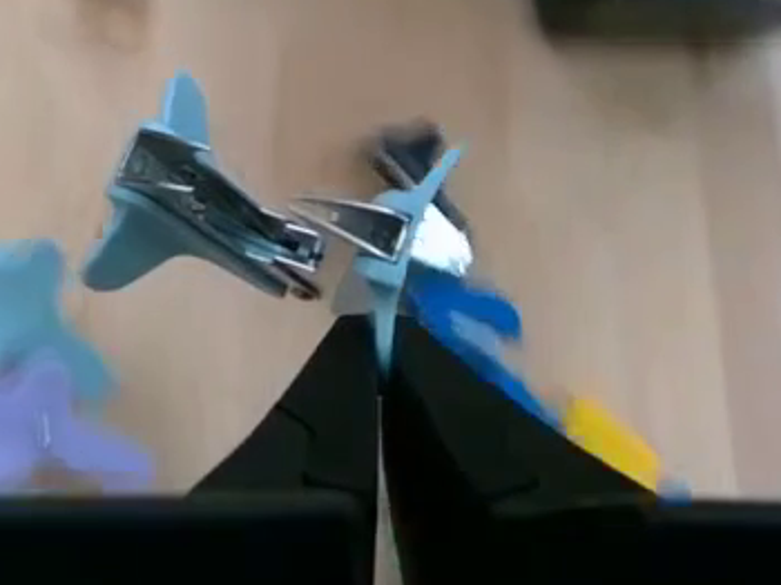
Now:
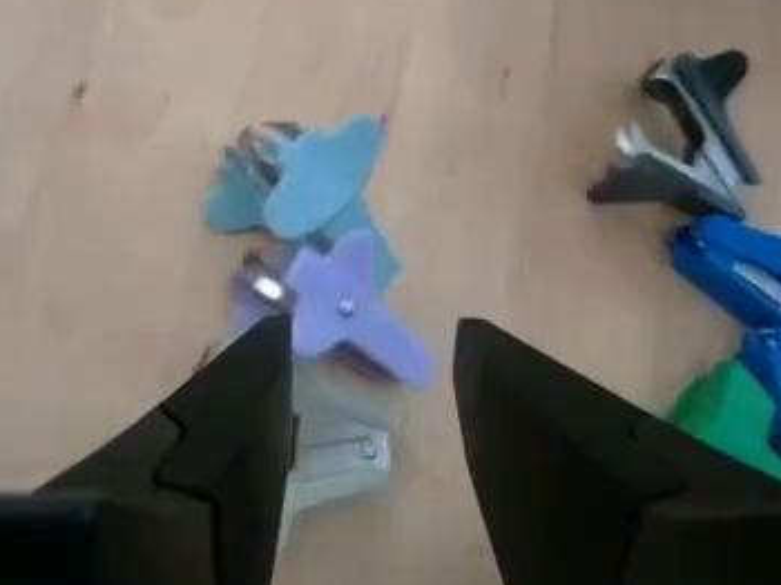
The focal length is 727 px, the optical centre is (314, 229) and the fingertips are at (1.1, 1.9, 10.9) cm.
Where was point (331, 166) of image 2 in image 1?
[8, 296]
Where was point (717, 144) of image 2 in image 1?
[433, 209]
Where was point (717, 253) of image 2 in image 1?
[432, 317]
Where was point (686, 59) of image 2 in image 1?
[392, 143]
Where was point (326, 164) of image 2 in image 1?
[2, 295]
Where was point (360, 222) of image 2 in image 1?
[61, 341]
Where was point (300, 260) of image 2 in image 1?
out of view
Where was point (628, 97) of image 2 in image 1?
[353, 170]
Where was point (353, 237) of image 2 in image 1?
[43, 370]
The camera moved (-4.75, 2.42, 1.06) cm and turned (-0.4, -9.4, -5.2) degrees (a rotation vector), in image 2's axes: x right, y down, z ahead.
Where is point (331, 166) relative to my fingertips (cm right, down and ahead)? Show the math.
Match in image 1: (8, 296)
Lens distortion: small
Corrected for the turn = (8, 296) rotated by (0.4, 9.4, 5.2) degrees = (136, 266)
Disparity in x = 136 − 331 = -195 px
Pixels from centre = 136 − 314 = -178 px
Depth = (focal length × move right − pixels from centre × move ahead) ÷ disparity = (727 × (-4.75) − (-178) × 1.06) ÷ (-195) = (-3453.25 − (-188.68)) ÷ (-195) = -3264.57 ÷ (-195) = 16.7 cm
Right of the camera = (x − centre x) × depth ÷ focal length = (331 − 314) × 16.7 ÷ 727 = 0.4 cm
Down from the camera = (y − centre y) × depth ÷ focal length = (166 − 229) × 16.7 ÷ 727 = -1.4 cm
Offset = (right, down, depth) − fingertips = (0.4, -1.4, 16.7) − (1.1, 1.9, 10.9) = (-0.7, -3.3, 5.8) cm
If I closed now, would that point be between the fingertips? no
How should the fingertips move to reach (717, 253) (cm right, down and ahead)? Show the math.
Match in image 1: (432, 317)
Lens distortion: small
Corrected for the turn = (432, 317) rotated by (0.4, 9.4, 5.2) degrees = (550, 332)
Disparity in x = 550 − 717 = -167 px
Pixels from centre = 550 − 314 = 236 px
Depth = (focal length × move right − pixels from centre × move ahead) ÷ disparity = (727 × (-4.75) − 236 × 1.06) ÷ (-167) = (-3453.25 − 250.16) ÷ (-167) = -3703.41 ÷ (-167) = 22.2 cm
Right of the camera = (x − centre x) × depth ÷ focal length = (717 − 314) × 22.2 ÷ 727 = 12.3 cm
Down from the camera = (y − centre y) × depth ÷ focal length = (253 − 229) × 22.2 ÷ 727 = 0.7 cm
Offset = (right, down, depth) − fingertips = (12.3, 0.7, 22.2) − (1.1, 1.9, 10.9) = (11.2, -1.2, 11.3) cm
If I closed now, would that point be between the fingertips? no
